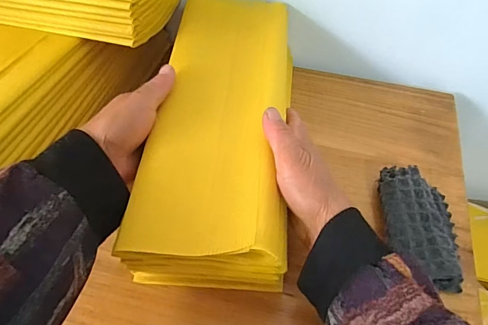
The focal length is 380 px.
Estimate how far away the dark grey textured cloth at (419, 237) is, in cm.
36.9
